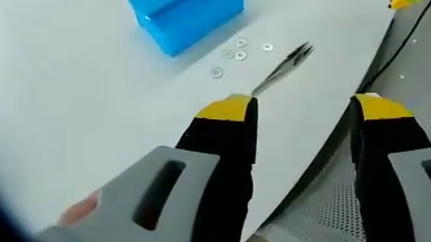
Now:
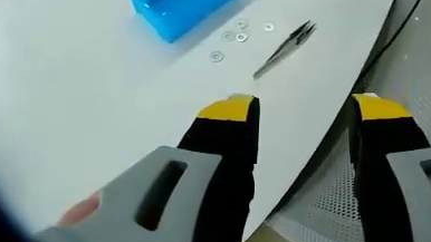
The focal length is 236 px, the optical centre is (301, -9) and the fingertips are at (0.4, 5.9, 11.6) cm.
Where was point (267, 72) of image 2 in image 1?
[265, 90]
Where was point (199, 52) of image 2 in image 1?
[199, 68]
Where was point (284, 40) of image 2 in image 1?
[281, 61]
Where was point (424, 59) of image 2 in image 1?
[421, 81]
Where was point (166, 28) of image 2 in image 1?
[168, 42]
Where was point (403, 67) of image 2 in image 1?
[399, 88]
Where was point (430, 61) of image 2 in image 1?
[426, 83]
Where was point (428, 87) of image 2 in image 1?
[423, 107]
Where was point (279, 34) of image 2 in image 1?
[278, 54]
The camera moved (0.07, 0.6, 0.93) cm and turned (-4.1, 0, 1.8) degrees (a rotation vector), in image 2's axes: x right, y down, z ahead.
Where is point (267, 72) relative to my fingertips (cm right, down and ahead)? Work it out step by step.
Match in image 1: (265, 90)
Lens distortion: small
With the camera's turn undone = (265, 90) rotated by (4.1, 0, -1.8) degrees = (269, 72)
Disparity in x = 269 - 267 = 2 px, too small to triangulate
Depth ≈ 26.5 cm
Right of the camera ≈ -4.0 cm
Down from the camera ≈ 9.5 cm
Offset = (right, down, depth) - fingertips = (-4.0, 9.5, 26.5) - (0.4, 5.9, 11.6) = (-4.4, 3.6, 14.9) cm
Is that point where the fingertips would close? no
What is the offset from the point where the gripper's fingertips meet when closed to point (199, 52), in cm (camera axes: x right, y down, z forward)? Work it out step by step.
Match in image 1: (199, 68)
Lens distortion: too large to triangulate
Depth ≈ 27.1 cm
Right of the camera ≈ -12.9 cm
Down from the camera ≈ 7.8 cm
Offset = (right, down, depth) - fingertips = (-12.9, 7.8, 27.1) - (0.4, 5.9, 11.6) = (-13.3, 1.9, 15.5) cm
Is that point where the fingertips would close? no
